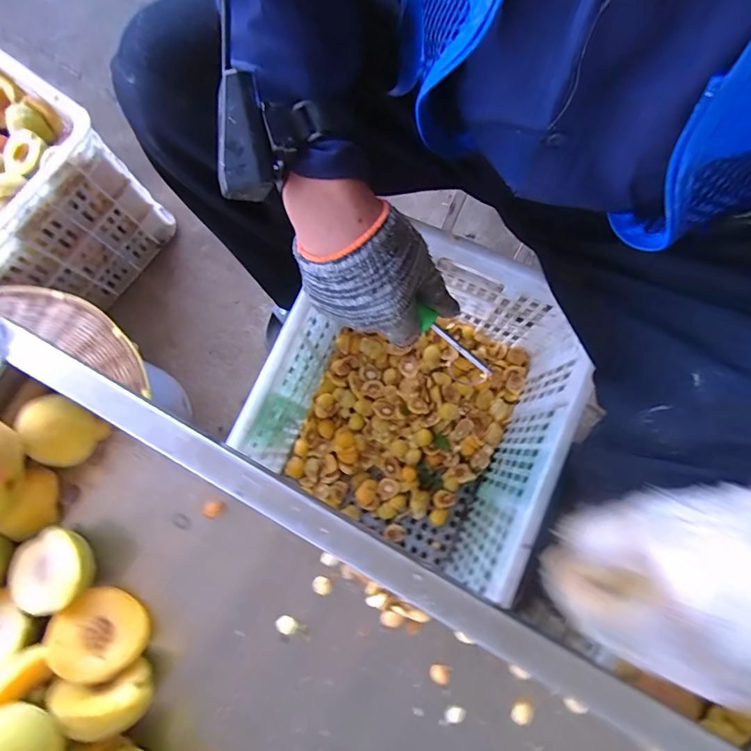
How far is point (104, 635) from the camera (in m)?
0.32
